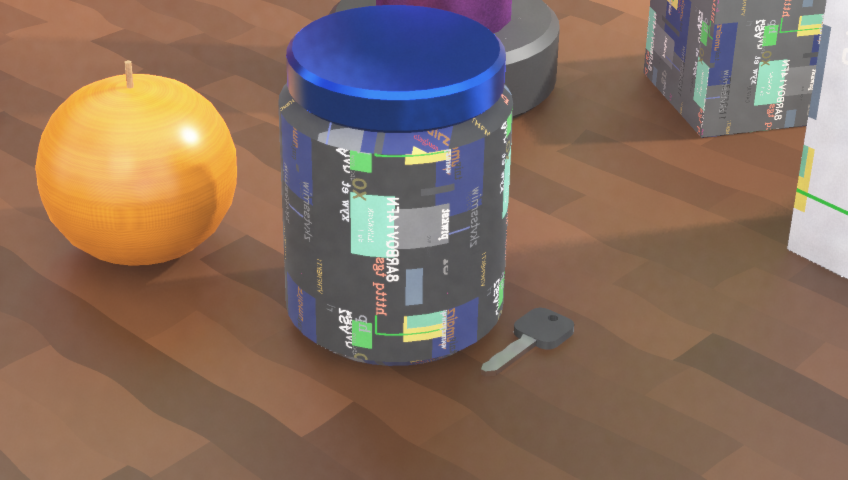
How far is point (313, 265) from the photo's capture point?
54.1 cm

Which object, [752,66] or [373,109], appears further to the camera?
[752,66]

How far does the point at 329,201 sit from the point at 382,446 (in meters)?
0.083

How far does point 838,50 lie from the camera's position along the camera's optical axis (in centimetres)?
57.6

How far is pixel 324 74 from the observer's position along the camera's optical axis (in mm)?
510

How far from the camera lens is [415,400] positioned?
1.773ft

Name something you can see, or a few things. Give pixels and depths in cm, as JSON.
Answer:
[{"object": "jar", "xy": [395, 182], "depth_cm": 51.2}]

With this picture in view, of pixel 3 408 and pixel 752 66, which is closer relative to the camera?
pixel 3 408

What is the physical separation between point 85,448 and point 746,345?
23.7 cm

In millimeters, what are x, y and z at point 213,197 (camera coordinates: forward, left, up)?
(587, 79, 16)

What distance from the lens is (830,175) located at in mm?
598

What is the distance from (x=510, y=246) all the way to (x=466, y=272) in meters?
0.090

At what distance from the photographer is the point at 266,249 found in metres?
0.623

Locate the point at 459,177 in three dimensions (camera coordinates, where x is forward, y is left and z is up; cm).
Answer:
(51.8, -1.2, 2.1)

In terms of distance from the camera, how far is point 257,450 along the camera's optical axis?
516mm

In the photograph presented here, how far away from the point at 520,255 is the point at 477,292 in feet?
0.251

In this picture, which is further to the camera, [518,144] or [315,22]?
[518,144]

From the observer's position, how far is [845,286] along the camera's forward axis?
23.86 inches
